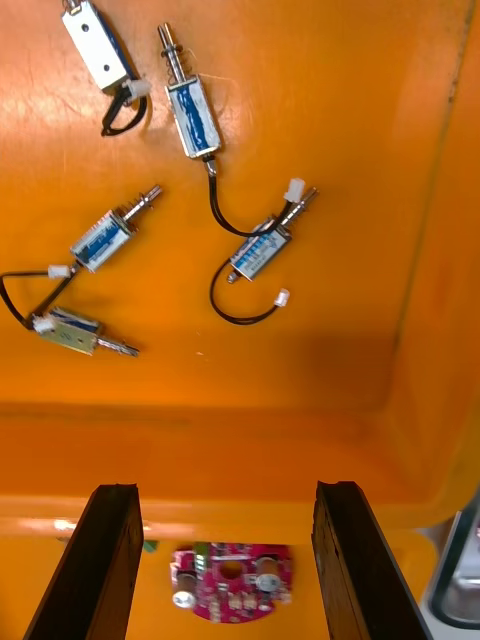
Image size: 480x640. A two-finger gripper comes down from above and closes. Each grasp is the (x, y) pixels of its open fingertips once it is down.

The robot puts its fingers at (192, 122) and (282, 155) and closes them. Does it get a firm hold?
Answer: No

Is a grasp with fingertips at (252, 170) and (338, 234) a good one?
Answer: No

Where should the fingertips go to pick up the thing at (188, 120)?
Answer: [[160, 217], [272, 112]]

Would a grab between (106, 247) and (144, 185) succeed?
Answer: No

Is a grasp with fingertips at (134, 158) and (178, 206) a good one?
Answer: No

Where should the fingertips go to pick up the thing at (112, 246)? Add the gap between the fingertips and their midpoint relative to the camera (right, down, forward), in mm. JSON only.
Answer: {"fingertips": [[93, 193], [150, 251]], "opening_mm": 38, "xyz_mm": [-53, -43, 194]}

